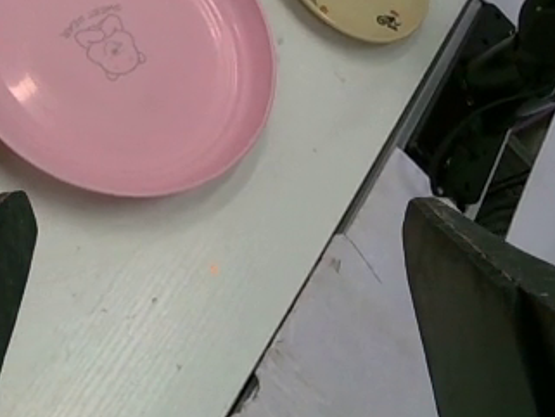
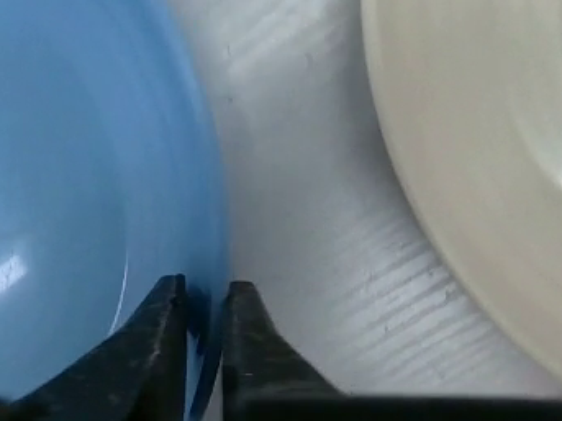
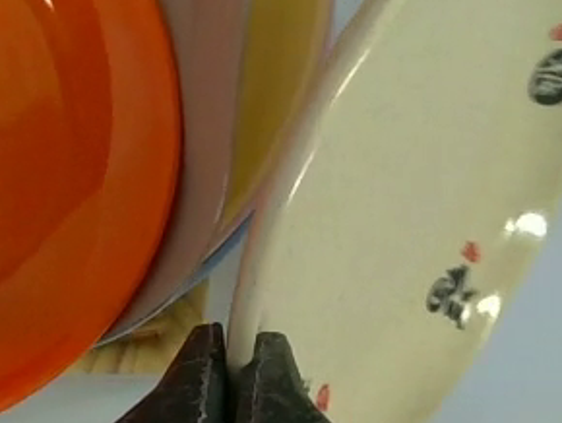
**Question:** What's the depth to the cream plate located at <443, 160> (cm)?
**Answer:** 20.3 cm

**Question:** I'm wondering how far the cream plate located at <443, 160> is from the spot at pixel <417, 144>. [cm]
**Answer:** 1.5 cm

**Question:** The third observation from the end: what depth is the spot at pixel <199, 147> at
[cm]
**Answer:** 40.7 cm

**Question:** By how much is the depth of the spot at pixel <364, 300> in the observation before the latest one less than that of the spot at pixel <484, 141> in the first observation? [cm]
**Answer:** 38.5 cm

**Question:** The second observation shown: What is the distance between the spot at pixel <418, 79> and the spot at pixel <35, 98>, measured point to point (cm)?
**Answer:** 8.9 cm

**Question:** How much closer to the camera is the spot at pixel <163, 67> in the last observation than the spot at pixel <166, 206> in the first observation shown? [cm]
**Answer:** 19.7 cm

